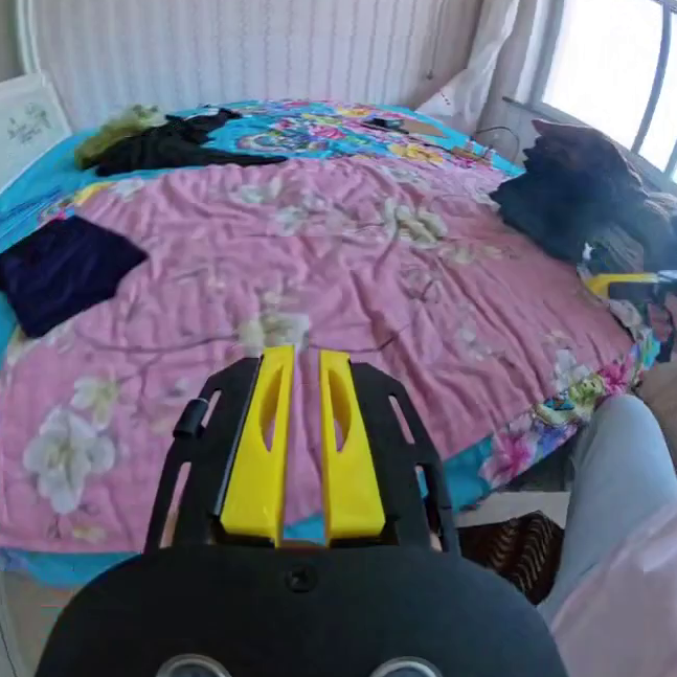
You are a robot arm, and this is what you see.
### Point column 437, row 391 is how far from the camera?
About 34.1 cm.

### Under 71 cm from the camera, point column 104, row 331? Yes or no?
Yes.

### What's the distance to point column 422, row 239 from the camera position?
About 55.8 cm.

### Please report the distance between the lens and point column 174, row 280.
About 38.3 cm.

